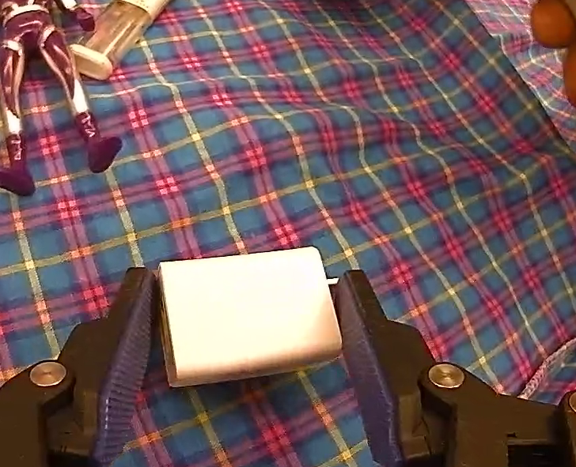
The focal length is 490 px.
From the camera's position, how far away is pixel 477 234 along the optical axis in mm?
182

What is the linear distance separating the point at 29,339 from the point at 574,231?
0.205 meters

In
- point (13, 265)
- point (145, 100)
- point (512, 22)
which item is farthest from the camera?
point (512, 22)

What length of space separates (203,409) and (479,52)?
0.195m

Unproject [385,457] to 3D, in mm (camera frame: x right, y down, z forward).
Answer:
(17, 39, 76)

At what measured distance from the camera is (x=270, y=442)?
12.8cm

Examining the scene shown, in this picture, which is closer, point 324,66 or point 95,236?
point 95,236

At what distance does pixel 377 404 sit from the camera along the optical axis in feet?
0.276

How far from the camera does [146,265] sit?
13.7 centimetres

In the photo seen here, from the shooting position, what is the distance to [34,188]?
13.3 cm

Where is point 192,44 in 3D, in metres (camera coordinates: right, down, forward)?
(-0.038, -0.075, 0.182)

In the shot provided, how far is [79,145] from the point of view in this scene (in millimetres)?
145

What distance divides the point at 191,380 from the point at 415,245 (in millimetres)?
97

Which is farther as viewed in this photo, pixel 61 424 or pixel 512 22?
pixel 512 22

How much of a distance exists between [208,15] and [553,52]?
0.233 m

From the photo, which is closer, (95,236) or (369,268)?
(95,236)

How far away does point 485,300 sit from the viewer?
17.1 centimetres

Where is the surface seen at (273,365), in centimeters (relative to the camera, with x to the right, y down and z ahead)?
(-0.3, 3.1, 11.3)

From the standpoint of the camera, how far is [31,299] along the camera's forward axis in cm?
12.1

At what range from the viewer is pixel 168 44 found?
0.178 m

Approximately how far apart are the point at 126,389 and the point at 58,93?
0.110 m

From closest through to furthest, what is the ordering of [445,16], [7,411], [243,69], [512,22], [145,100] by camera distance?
[7,411] → [145,100] → [243,69] → [445,16] → [512,22]

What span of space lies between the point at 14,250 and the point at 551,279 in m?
0.196
